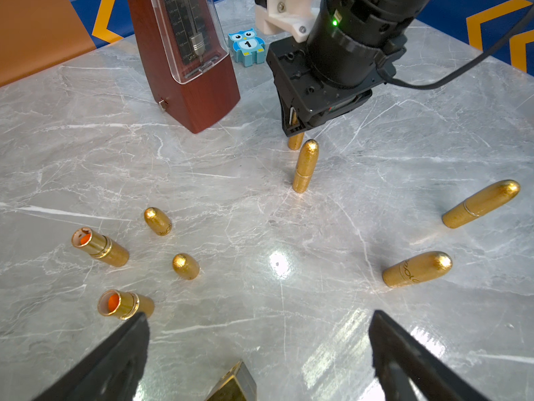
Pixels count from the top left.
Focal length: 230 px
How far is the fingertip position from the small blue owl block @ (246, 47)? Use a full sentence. The small blue owl block @ (246, 47) is located 0.390 metres from the end effector's fingertips.
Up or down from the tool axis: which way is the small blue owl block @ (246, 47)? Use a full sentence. In the gripper's frame, pointing straight at the small blue owl block @ (246, 47) requires the gripper to move up.
